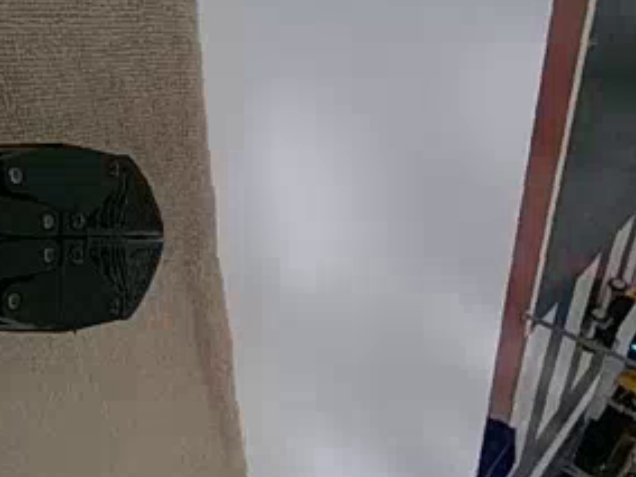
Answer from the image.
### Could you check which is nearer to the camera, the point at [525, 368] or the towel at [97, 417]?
The towel at [97, 417].

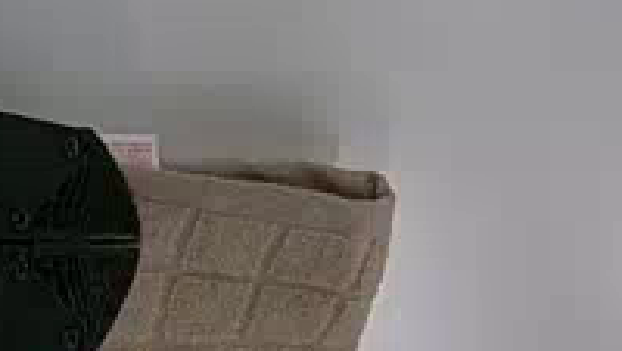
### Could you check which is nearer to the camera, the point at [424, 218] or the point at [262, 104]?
The point at [262, 104].

